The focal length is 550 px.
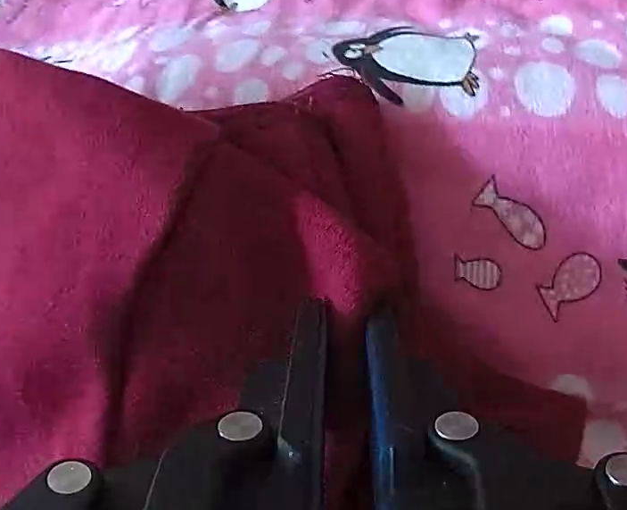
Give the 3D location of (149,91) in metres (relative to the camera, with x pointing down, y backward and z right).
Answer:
(-0.061, -0.199, -0.064)

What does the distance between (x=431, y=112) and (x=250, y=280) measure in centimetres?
7.9

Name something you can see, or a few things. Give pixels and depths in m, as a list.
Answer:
- red garment [44,277]: 0.125 m

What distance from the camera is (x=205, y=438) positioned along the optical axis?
76mm

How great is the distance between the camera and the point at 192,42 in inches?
8.38

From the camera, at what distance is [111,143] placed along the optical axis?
0.130 metres

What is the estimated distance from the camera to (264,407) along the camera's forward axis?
0.086 meters

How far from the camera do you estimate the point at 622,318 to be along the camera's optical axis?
138mm

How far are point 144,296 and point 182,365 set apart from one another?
0.018 m

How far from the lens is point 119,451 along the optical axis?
0.366ft

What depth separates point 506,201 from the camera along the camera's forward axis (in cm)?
15.2

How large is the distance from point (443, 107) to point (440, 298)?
0.188ft

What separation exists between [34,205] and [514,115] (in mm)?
138

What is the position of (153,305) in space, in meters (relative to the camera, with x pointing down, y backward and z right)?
(0.012, -0.119, -0.035)

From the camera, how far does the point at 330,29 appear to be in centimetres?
19.9

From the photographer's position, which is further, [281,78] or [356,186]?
[281,78]

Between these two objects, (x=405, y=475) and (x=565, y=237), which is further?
(x=565, y=237)

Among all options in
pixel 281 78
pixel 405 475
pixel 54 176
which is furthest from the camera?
pixel 281 78
